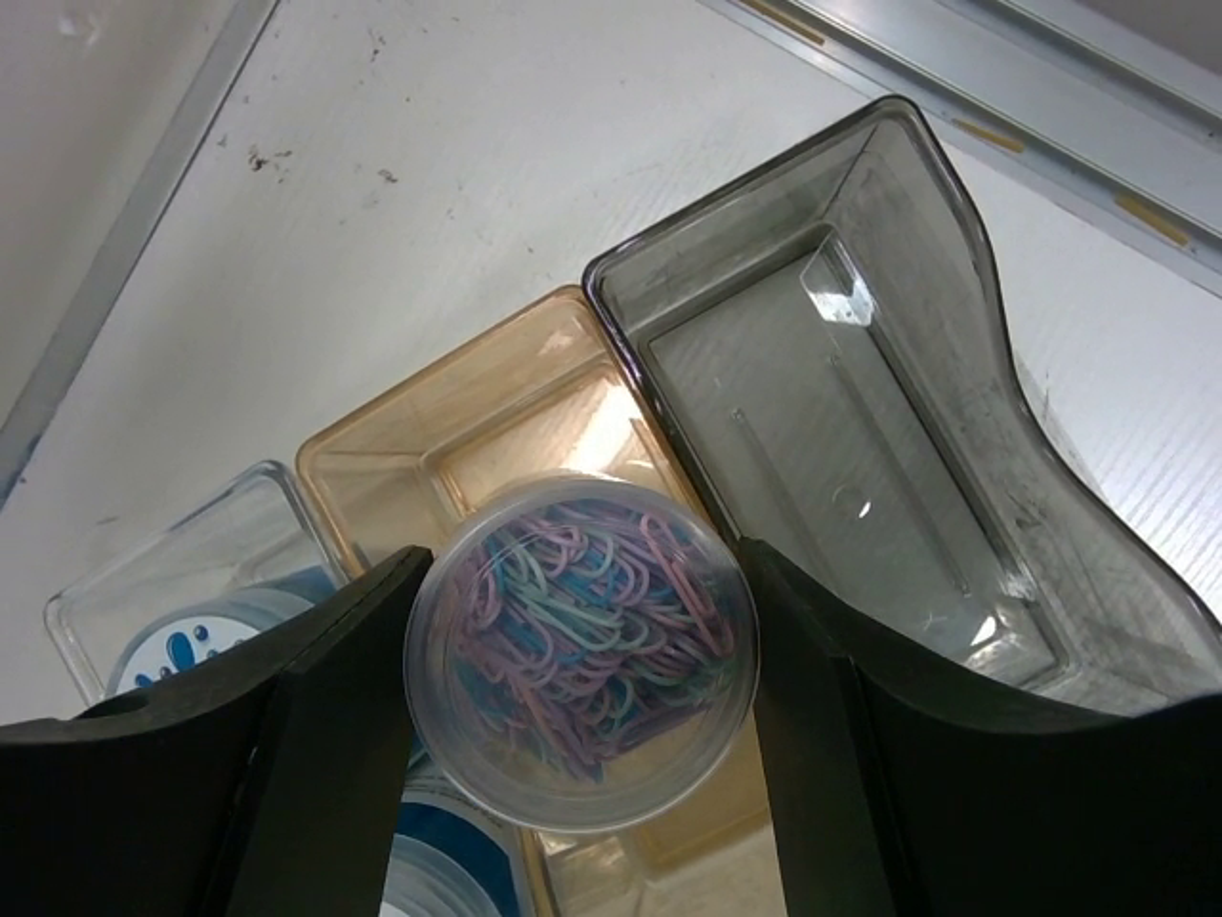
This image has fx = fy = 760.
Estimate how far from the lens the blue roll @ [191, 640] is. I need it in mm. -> ~168 mm
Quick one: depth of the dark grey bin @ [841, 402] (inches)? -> ~9 in
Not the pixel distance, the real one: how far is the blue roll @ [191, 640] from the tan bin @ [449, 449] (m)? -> ~0.09 m
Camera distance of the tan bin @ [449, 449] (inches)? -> ~9 in
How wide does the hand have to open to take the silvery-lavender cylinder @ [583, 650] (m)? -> ~0.06 m
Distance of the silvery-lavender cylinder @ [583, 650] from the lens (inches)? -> ~5 in
